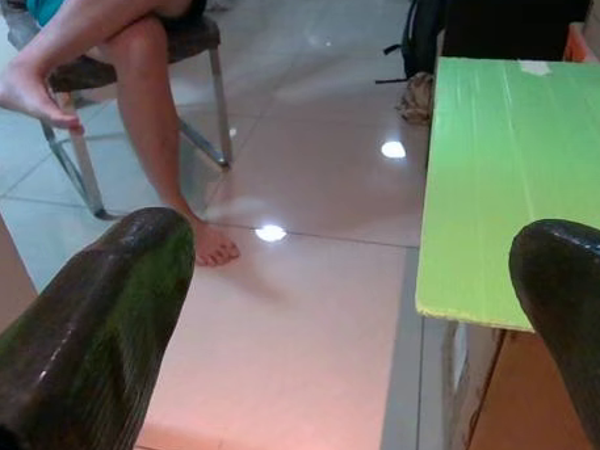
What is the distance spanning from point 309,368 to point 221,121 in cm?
65.1

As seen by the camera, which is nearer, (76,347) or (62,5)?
(76,347)

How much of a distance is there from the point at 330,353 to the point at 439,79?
0.540 meters

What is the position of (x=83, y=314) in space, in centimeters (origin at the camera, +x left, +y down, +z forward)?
(2.7, 1.1, 6.7)

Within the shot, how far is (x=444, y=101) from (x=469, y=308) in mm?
301

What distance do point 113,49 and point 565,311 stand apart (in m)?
0.981

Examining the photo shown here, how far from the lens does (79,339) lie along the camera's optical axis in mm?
64

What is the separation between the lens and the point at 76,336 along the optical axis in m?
0.064

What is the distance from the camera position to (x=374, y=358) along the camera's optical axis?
0.949 meters

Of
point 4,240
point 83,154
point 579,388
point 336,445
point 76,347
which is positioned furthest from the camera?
point 83,154

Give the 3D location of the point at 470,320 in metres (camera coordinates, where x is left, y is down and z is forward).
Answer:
(-0.105, 0.059, 0.326)

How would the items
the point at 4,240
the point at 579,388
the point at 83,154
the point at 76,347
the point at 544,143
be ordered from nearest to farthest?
the point at 76,347, the point at 579,388, the point at 544,143, the point at 4,240, the point at 83,154

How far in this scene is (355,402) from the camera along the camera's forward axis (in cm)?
89.3

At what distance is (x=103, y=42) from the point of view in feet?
3.064

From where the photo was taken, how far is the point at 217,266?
112.2cm

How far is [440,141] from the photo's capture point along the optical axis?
49.7 centimetres

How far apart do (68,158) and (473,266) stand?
123.9cm

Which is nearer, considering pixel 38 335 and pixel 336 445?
pixel 38 335

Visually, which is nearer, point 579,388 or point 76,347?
point 76,347

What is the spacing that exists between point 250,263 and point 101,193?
43.6 centimetres

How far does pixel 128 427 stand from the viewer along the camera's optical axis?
0.075 metres

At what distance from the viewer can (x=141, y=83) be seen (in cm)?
94.9

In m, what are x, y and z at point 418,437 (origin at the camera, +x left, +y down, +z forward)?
(-0.186, 0.333, 0.848)
